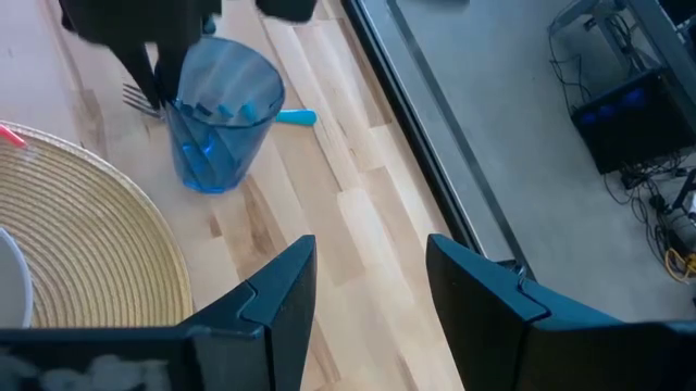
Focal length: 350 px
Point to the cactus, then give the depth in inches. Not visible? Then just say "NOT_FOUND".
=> NOT_FOUND
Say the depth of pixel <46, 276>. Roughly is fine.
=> Roughly 11 inches from the viewpoint.
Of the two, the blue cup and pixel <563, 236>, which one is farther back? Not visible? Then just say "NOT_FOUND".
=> Pixel <563, 236> is further away.
